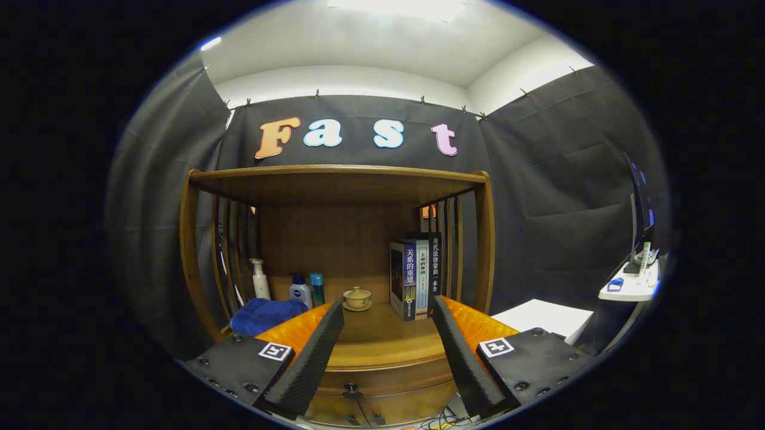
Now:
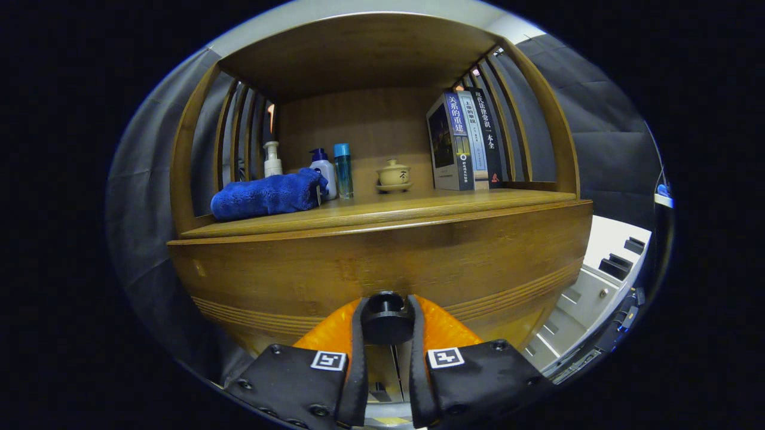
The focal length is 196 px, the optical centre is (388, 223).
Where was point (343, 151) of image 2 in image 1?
[318, 281]
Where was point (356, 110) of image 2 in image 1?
[329, 231]
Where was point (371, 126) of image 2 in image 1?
[341, 248]
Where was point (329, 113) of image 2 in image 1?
[305, 230]
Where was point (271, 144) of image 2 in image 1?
[257, 263]
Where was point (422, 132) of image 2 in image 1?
[385, 255]
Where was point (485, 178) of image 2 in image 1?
[424, 312]
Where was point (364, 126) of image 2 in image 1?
[335, 248]
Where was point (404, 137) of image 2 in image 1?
[368, 260]
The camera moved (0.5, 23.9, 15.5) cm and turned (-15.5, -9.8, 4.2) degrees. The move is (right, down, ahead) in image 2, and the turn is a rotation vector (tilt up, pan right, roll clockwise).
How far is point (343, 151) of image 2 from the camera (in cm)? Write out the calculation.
In image 1: (318, 281)
Lens distortion: too large to triangulate
Depth ≈ 40.8 cm
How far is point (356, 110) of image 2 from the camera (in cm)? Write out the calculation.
In image 1: (329, 231)
Lens distortion: too large to triangulate
Depth ≈ 46.5 cm
